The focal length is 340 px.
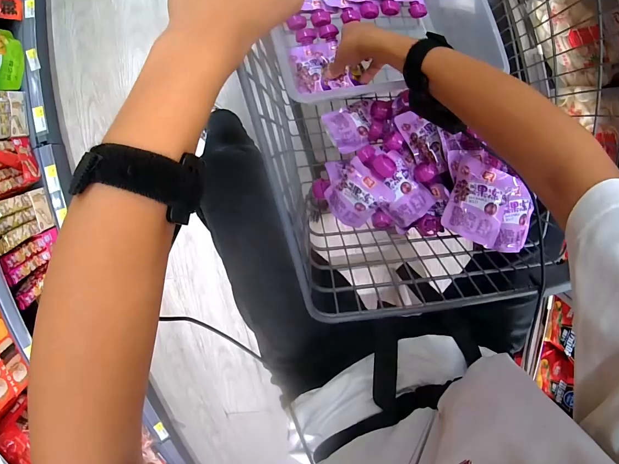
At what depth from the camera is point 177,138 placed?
148 millimetres

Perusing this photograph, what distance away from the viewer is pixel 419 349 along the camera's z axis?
0.433 m

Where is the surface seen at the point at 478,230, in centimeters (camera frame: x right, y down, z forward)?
(20.8, -0.5, 38.0)

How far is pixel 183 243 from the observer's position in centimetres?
103.9

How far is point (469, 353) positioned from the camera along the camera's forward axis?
0.430m

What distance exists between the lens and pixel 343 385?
1.388ft

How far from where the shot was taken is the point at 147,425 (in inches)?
43.66

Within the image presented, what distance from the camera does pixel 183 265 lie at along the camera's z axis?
1.070 metres

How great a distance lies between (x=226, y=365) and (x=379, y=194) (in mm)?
1043

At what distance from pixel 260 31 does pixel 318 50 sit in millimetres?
337

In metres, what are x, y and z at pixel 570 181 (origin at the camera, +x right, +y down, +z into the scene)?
(0.178, -0.038, 0.179)

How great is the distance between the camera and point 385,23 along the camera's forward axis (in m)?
0.499

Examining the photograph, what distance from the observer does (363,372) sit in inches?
16.70

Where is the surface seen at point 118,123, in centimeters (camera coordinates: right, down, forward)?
(-9.6, -5.8, 14.8)
